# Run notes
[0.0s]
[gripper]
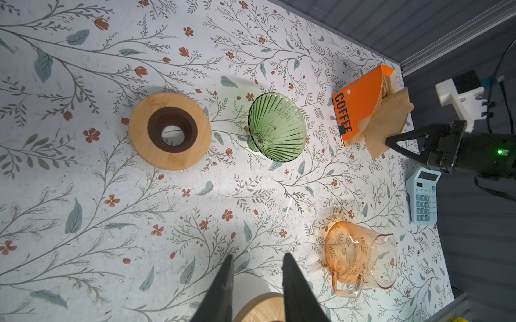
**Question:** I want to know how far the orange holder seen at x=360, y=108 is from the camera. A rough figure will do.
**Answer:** Roughly 38 cm from the viewpoint.

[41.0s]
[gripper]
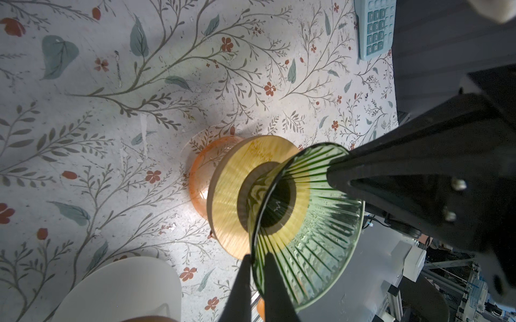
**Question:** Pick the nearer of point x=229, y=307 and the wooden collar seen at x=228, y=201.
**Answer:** Should be point x=229, y=307.

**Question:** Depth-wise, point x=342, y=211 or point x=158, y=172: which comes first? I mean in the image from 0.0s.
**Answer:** Closer: point x=158, y=172

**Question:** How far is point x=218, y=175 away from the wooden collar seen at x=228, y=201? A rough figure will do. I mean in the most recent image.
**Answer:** Straight line: 2 cm.

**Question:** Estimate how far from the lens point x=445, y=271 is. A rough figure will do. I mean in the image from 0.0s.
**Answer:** Maybe 52 cm.

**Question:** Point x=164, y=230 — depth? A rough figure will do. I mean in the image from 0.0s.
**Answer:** Point x=164, y=230 sits about 24 cm away.

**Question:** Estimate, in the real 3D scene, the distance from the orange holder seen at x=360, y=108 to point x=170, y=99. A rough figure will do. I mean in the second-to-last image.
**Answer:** Just about 36 cm.

